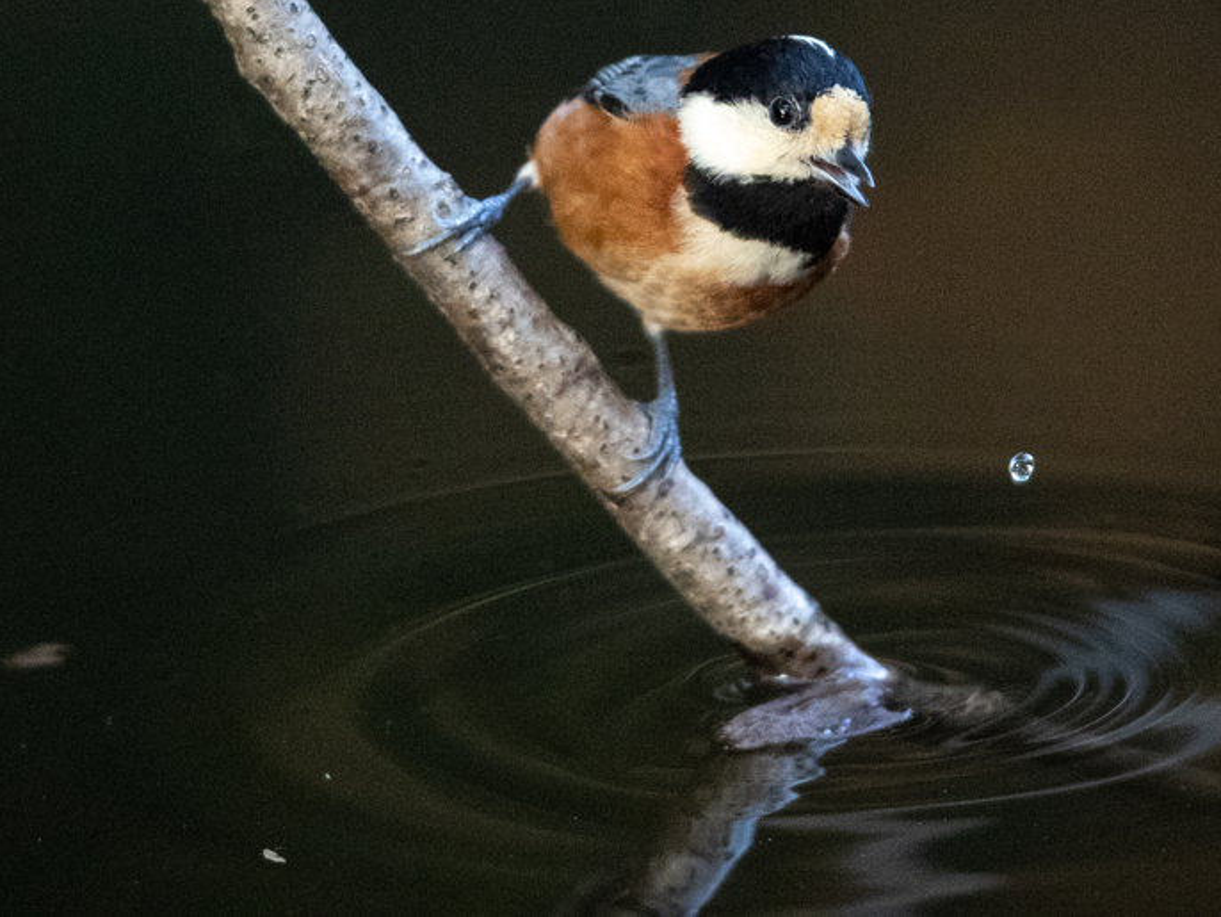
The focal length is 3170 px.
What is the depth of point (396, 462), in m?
0.581
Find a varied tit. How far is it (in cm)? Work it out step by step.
Position in the image: (700, 187)
Edges: (415, 250), (860, 79)
Size in the image = √((860 - 415)² + (250 - 79)²) = 477 px
Real size ≈ 6.5 cm
Distance from the camera = focal length × real size / size in the image = 3170 × 6.5 / 477 = 43.2 cm
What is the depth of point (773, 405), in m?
0.610
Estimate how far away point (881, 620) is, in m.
0.507
